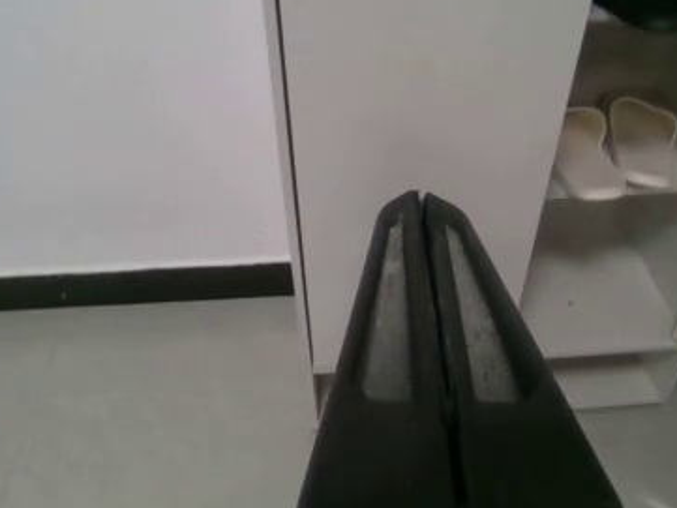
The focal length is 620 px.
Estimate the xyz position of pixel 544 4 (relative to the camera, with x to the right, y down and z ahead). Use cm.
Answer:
(18.4, -22.3, 53.2)

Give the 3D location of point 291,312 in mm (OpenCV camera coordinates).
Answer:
(-86, 108, 1155)

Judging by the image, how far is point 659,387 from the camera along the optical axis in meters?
0.988

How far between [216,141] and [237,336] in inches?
14.24

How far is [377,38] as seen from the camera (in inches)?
21.25

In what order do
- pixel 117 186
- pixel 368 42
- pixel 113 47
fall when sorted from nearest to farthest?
1. pixel 368 42
2. pixel 113 47
3. pixel 117 186

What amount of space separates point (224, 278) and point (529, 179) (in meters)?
0.655

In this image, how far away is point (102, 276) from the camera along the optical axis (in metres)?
1.134

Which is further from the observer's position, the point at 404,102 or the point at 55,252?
the point at 55,252

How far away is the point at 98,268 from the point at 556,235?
82.4 cm

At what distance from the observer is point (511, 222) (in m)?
0.706

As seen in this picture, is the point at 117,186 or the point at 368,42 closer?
the point at 368,42

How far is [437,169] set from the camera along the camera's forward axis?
2.117ft

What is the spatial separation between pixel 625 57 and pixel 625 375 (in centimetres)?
52.7

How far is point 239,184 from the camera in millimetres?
1025

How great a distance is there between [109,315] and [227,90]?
510mm

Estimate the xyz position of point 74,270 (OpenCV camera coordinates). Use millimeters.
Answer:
(-477, 30, 1135)

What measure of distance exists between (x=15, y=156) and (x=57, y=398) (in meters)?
0.405

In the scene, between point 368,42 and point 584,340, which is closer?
point 368,42

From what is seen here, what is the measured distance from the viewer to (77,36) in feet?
2.786

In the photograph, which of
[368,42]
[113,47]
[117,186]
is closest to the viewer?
[368,42]

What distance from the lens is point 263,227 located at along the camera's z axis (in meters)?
1.090

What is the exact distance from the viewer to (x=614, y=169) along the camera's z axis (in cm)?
79.5
